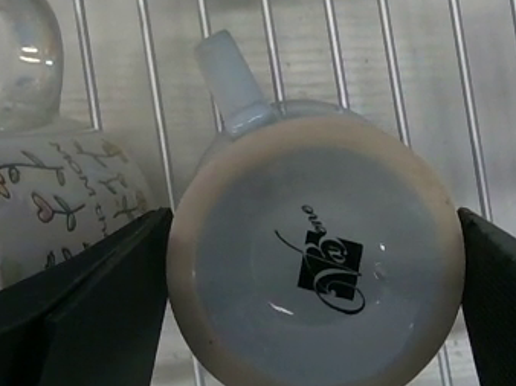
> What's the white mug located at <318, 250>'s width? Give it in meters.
0.064
